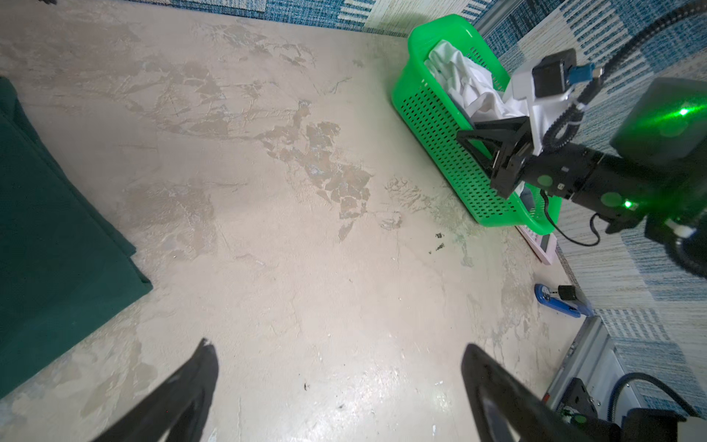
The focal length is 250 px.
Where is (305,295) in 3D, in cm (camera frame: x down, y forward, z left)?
(8.9, 29.0, 4.2)

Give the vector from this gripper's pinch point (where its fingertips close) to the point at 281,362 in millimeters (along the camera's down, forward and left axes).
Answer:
(95, 165, 62)

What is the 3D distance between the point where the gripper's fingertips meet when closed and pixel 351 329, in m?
0.226

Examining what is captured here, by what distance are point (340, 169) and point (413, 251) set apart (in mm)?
163

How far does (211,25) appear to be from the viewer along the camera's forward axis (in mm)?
337

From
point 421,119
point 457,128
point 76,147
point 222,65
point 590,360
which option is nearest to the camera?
point 76,147

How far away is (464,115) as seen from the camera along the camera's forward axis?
37.5 cm

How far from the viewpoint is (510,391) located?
0.069m

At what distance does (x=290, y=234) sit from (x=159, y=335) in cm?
15.2

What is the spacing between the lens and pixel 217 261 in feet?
0.850

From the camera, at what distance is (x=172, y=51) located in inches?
11.92

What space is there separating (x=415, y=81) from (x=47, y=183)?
1.474ft

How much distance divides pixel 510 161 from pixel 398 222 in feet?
0.532

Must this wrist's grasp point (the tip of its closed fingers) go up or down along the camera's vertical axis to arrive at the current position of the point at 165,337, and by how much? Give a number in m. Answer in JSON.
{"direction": "down", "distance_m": 0.055}

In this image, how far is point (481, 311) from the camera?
413mm

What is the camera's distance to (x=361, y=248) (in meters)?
0.343

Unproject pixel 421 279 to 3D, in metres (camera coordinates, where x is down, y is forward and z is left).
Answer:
(0.093, 0.374, -0.123)

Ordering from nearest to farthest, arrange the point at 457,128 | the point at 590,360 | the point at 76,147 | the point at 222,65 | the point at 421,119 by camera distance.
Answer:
the point at 76,147 < the point at 222,65 < the point at 457,128 < the point at 421,119 < the point at 590,360

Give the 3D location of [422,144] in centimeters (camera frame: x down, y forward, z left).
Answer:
(-12.1, 46.5, -15.3)

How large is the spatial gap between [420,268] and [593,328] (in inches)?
19.62

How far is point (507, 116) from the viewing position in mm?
394

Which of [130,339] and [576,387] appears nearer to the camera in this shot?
[130,339]

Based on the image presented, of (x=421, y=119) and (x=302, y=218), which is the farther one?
(x=421, y=119)

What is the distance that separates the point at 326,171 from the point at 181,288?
8.45 inches

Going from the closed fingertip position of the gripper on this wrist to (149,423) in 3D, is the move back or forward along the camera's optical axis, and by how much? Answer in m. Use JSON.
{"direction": "back", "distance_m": 0.032}

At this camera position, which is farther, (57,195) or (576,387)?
(576,387)

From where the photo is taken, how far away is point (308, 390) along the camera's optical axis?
264mm
